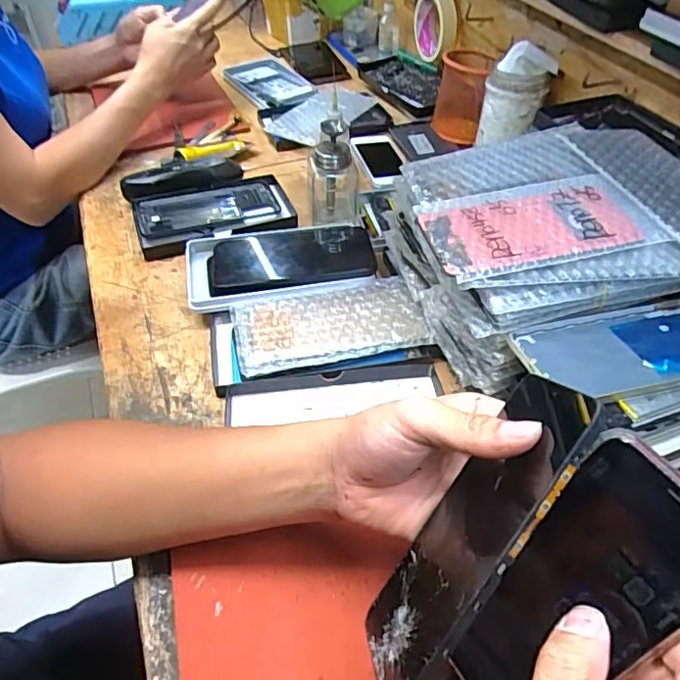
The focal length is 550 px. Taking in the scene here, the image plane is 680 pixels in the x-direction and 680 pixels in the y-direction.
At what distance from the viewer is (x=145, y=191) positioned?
632mm

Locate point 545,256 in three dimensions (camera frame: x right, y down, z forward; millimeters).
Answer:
(143, -58, 383)

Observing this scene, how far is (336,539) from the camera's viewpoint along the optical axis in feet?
1.26

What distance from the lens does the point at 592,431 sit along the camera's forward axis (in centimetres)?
22.7

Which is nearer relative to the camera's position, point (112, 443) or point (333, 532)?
point (112, 443)

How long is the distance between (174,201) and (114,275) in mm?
128

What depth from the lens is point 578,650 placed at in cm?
21.6

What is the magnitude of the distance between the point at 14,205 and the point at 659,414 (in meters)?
0.67

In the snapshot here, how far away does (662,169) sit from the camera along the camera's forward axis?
0.44 m

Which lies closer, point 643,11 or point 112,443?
point 112,443

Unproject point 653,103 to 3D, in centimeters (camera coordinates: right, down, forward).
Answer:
(31.4, -23.7, 55.2)

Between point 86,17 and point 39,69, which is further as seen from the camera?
point 86,17

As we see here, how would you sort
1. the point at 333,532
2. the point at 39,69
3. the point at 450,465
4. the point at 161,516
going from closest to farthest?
the point at 450,465 < the point at 161,516 < the point at 333,532 < the point at 39,69

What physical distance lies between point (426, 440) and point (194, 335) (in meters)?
0.30

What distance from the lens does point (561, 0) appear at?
0.54 meters

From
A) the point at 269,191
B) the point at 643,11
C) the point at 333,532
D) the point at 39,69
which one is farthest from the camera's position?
the point at 39,69

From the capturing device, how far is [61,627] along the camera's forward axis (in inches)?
20.44

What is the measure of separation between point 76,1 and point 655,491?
1.06 metres

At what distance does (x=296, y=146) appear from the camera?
2.442 ft

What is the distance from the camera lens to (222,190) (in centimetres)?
66.8

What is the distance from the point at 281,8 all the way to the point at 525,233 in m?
0.81

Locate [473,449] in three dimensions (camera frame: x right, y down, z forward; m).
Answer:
(0.065, 0.053, 0.266)

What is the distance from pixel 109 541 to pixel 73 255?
59.1cm
